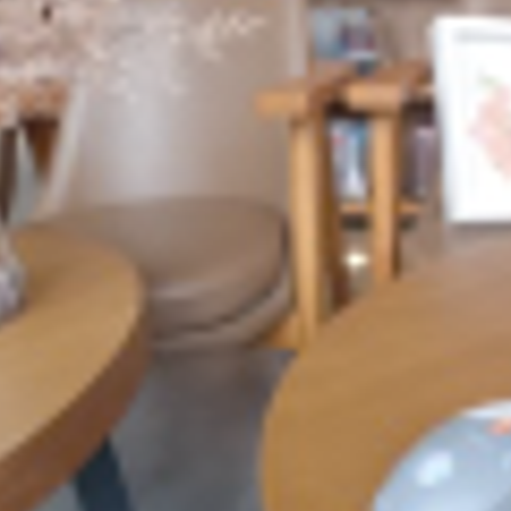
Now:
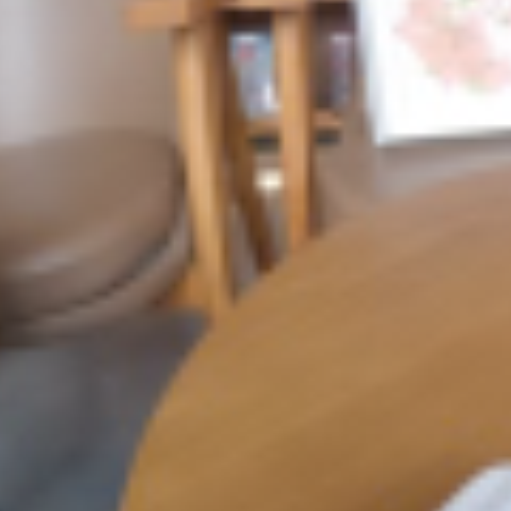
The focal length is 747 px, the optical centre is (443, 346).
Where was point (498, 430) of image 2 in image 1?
[508, 384]
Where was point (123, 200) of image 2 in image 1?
[241, 252]
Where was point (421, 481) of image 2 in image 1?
[457, 405]
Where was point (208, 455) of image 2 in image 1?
[325, 387]
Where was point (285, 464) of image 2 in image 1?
[374, 393]
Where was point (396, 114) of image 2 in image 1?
[466, 200]
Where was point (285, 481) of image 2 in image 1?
[373, 401]
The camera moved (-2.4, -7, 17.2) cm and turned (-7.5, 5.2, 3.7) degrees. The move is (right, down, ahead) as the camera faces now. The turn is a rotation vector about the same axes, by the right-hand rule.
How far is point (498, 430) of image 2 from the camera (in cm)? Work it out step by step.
In image 1: (508, 384)
Lens distortion: small
With the camera's turn undone = (508, 384) rotated by (7.5, -5.2, -3.7) degrees = (439, 284)
Shift in y = 284 - 430 = -146 px
Pixels from centre = 284 - 346 = -62 px
Depth = (focal length * move down - pixels from centre * move ahead) / shift = (747 * (-7) - (-62) * 17.2) / (-146) = (-5229 - (-1066.4)) / (-146) = -4162.6 / (-146) = 28.5 cm
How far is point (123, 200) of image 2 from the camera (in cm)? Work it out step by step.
In image 1: (241, 252)
Lens distortion: too large to triangulate
Depth: about 71.2 cm
